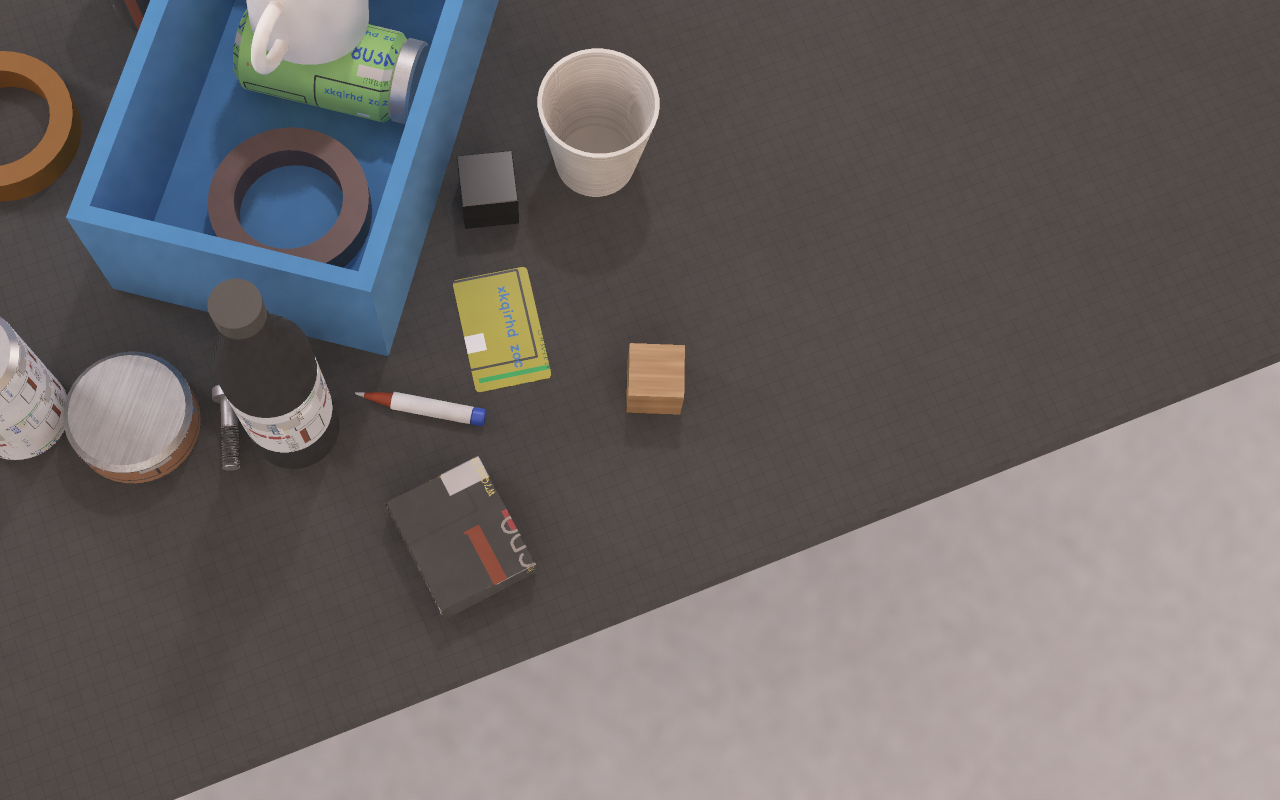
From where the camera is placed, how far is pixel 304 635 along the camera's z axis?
109.8cm

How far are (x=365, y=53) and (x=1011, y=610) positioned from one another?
1154 mm

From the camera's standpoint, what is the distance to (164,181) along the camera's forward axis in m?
1.18

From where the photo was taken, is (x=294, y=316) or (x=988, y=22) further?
(x=988, y=22)

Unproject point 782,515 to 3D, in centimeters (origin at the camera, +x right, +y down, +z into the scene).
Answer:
(9.8, 7.9, 114.0)

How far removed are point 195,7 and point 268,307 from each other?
0.22 meters

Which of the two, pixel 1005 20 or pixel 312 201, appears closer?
pixel 312 201

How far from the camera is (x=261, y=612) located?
3.612ft

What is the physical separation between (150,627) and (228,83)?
402mm

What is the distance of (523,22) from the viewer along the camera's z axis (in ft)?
4.10

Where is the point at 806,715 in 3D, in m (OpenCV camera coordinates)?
(0.194, 0.368, 1.934)

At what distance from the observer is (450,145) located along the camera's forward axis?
3.942 ft

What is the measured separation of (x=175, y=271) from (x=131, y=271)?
1.65 inches

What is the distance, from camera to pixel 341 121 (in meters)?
1.21

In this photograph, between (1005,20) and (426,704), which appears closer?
(1005,20)

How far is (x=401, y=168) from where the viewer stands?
1.07 meters

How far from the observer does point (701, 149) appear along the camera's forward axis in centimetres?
122.4
